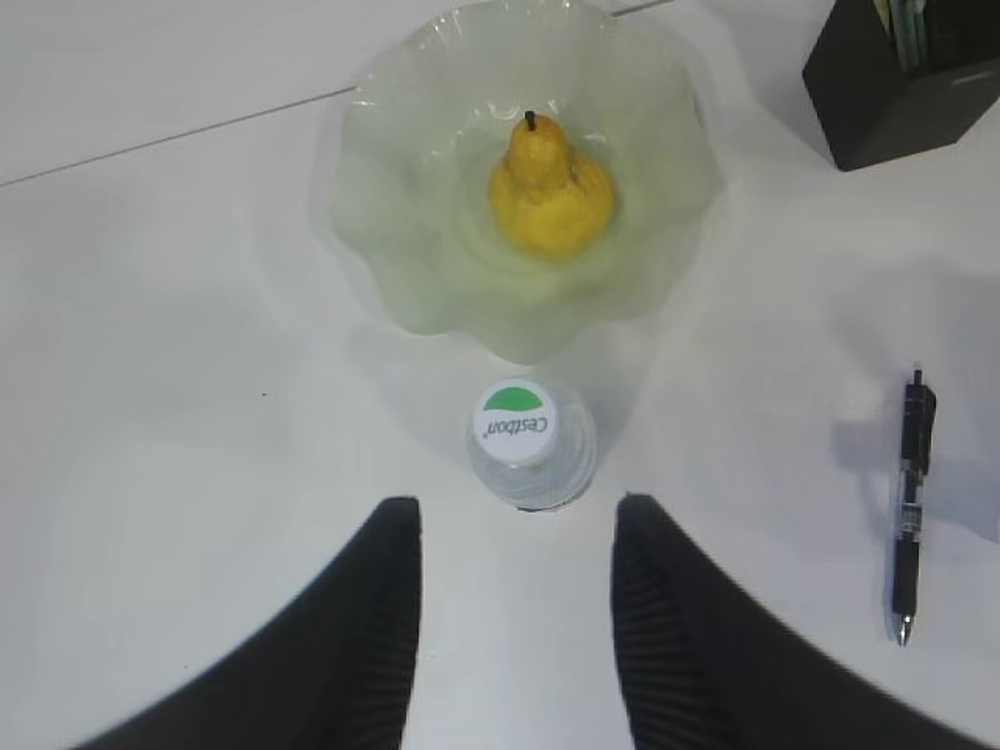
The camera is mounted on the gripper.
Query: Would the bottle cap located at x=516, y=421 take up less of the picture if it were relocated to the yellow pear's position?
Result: yes
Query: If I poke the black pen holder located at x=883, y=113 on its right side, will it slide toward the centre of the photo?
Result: yes
